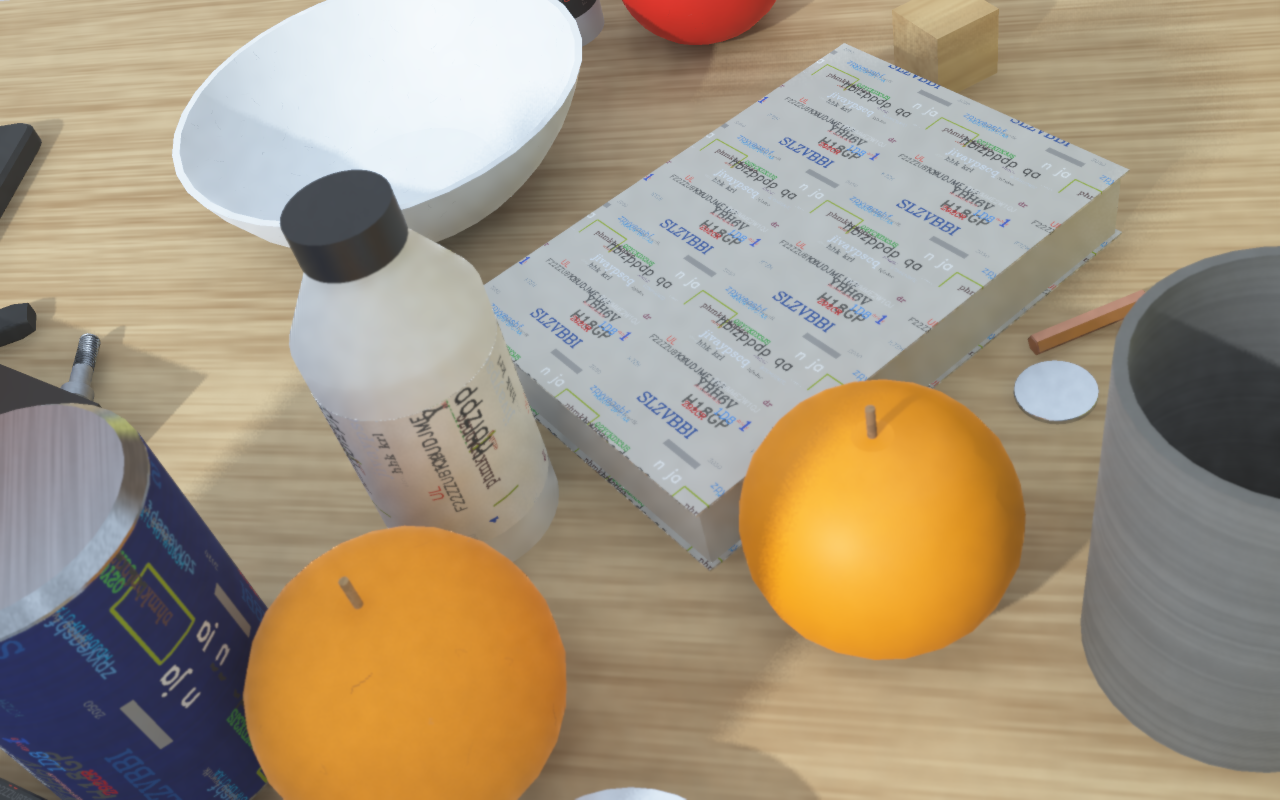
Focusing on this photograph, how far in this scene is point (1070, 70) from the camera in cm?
51.3

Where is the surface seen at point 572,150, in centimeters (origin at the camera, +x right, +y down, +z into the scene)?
(-2.9, -10.6, 54.1)

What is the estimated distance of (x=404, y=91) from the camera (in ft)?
1.880

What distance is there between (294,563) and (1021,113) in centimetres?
32.4

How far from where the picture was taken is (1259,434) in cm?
32.7

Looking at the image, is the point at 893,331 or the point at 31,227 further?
the point at 31,227

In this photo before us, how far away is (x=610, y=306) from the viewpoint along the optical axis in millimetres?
428

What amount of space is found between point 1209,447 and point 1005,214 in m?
0.118

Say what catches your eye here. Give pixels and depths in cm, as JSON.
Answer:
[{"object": "bowl", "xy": [383, 108], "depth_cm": 57.2}, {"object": "bottle", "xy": [413, 369], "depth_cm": 33.4}]

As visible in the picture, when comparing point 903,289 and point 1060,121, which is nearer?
point 903,289

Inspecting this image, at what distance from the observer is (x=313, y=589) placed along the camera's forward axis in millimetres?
312

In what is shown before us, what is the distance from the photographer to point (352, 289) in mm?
327

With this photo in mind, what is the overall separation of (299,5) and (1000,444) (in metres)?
0.492

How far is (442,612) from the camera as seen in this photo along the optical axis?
302 millimetres

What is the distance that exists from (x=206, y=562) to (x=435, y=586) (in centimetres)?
6.5

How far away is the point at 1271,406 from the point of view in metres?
0.319

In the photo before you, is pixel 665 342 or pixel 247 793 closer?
pixel 247 793

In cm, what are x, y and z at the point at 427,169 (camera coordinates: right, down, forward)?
(-9.1, -9.9, 54.4)
